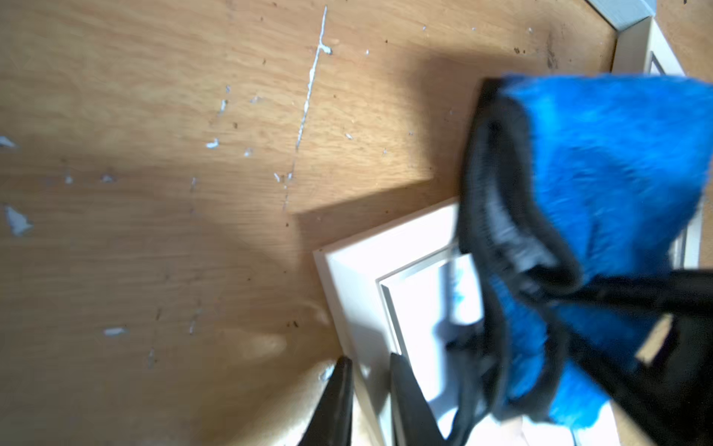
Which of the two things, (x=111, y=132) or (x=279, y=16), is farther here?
(x=279, y=16)

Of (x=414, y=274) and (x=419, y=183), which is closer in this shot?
(x=414, y=274)

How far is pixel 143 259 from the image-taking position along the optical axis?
8.4 centimetres

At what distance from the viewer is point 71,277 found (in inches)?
3.04

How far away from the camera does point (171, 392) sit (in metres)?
0.085

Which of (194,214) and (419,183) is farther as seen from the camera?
(419,183)

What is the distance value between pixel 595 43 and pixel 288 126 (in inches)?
10.27

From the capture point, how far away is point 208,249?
0.298 ft

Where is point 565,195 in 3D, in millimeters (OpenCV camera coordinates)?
(83, -10, 97)

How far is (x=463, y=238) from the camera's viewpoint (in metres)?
0.109

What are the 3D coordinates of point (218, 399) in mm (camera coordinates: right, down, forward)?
(-49, 59, 90)

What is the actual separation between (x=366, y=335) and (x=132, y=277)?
3.15 inches

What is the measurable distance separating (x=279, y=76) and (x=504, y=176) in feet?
0.318

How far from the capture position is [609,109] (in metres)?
0.091

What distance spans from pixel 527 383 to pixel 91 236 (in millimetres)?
165

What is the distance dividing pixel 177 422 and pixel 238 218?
0.218ft

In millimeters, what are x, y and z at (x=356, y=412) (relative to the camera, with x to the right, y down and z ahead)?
(0, 74, 104)

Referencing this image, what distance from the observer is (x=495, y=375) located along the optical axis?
10.5 cm

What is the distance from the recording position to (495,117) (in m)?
0.095

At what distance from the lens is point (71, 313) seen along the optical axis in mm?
77

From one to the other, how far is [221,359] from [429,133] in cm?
13.0
